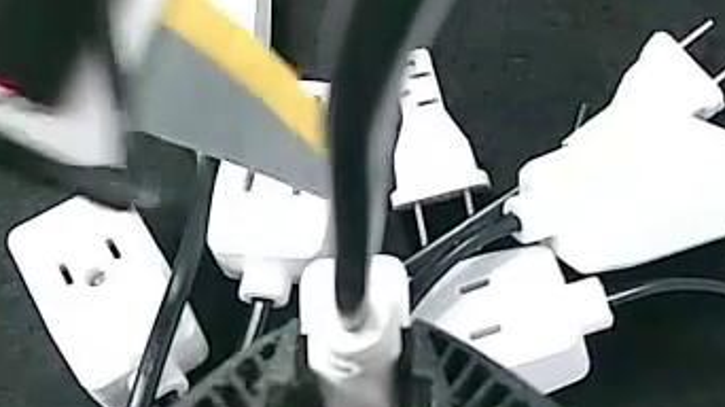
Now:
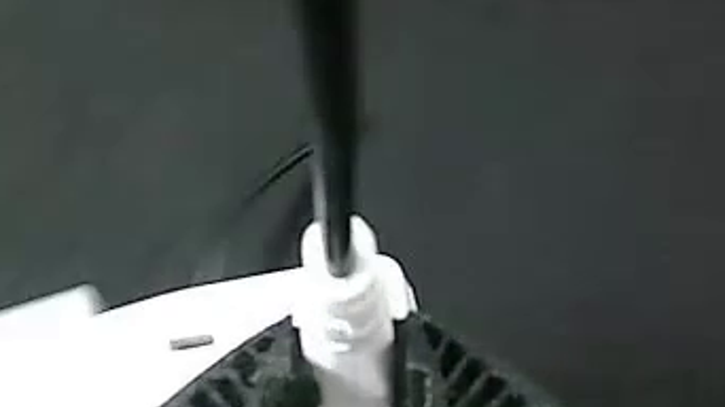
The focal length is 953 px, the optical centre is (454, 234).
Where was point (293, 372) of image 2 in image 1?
on the gripper
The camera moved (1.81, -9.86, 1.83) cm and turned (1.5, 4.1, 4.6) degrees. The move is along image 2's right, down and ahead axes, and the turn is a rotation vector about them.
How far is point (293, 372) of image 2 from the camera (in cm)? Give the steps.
In image 1: it moves with the camera, so can't triangulate
Depth ≈ 12.4 cm
